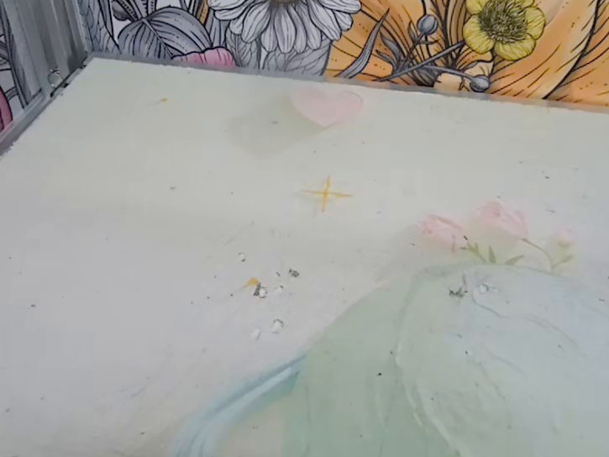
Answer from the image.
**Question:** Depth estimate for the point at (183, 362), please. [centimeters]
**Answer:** Around 25.3 centimeters.

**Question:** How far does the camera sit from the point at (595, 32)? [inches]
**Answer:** Around 16.0 inches.

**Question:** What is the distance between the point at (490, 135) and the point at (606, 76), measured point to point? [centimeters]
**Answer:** Around 12.7 centimeters.

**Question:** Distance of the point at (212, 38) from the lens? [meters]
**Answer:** Around 0.471 meters.

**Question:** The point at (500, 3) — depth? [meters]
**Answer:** Around 0.407 meters.

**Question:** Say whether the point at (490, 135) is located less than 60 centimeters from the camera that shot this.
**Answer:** Yes.

